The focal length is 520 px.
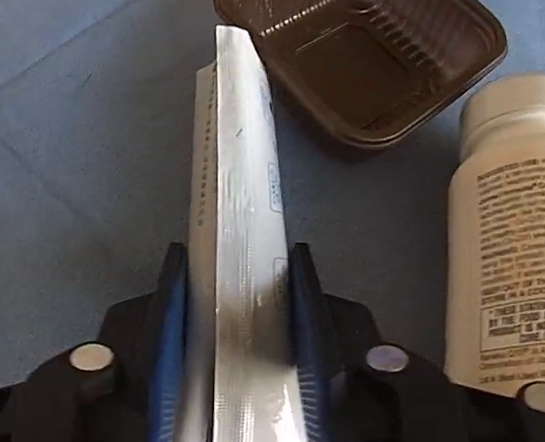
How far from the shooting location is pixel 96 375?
75 millimetres

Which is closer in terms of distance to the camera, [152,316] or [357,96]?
[152,316]

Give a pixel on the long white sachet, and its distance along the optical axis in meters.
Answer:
(236, 189), 0.108 meters

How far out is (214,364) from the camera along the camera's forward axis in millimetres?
99

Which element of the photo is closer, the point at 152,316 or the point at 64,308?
the point at 152,316

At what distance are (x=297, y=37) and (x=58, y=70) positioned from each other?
0.080m

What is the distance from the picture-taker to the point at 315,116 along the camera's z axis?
125 mm

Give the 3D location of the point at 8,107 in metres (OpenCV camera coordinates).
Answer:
(-0.085, -0.034, 0.148)

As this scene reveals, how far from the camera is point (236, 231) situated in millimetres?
106

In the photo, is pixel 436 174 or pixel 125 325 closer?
pixel 125 325

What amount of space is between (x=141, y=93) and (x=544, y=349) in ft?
0.427

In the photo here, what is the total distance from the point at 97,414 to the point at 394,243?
3.65 inches

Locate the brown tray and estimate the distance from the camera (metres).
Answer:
[364,42], 0.164 metres

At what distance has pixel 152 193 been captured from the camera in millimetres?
141

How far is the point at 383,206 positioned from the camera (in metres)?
0.144

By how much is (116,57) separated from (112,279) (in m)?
0.074

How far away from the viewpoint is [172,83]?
15.5cm

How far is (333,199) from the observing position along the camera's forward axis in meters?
0.144

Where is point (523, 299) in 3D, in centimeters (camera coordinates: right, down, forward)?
(5.0, 1.7, 9.5)
